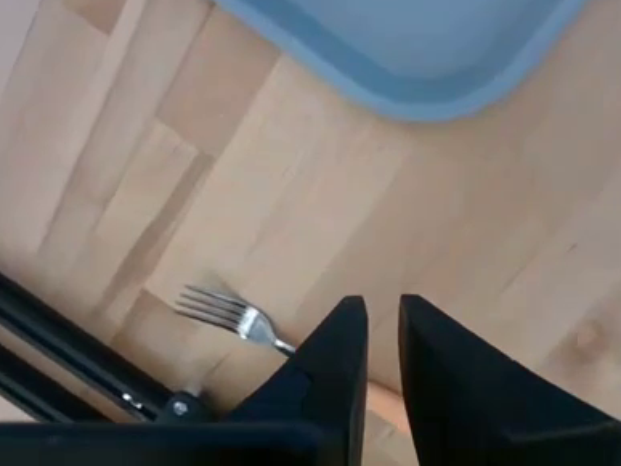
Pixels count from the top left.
the surface at (211, 318) camera range ... 34.8 cm
how much farther the surface at (125, 339) is than the surface at (262, 171) ... 5.2 cm
the surface at (246, 137) camera depth ... 31.3 cm
the surface at (393, 416) depth value ... 33.6 cm
the surface at (336, 172) depth ... 30.8 cm
straight-line distance the surface at (262, 171) to the surface at (217, 304) ... 9.5 cm
depth of the surface at (217, 304) ... 34.5 cm
